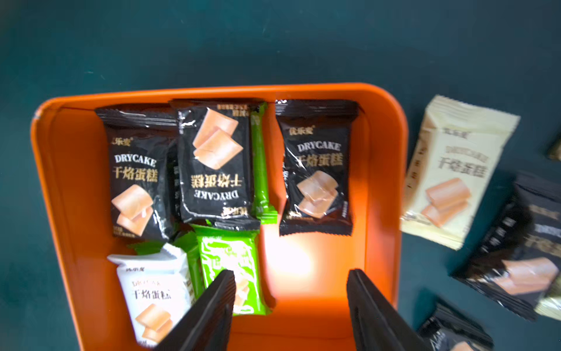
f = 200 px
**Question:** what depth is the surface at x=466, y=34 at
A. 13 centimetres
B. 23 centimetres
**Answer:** A

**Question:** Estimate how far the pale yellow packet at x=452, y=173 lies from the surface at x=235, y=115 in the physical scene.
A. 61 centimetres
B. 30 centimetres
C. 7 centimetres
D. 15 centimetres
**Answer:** D

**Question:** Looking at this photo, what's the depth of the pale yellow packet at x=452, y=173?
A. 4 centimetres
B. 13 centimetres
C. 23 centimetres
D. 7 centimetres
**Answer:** B

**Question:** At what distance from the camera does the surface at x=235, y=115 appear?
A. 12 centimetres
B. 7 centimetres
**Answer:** A

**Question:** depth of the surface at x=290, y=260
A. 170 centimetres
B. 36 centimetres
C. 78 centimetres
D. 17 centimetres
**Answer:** D

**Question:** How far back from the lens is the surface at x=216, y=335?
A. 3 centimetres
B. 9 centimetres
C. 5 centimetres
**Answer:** B

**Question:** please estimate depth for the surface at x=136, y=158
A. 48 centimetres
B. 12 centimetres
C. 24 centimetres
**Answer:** B

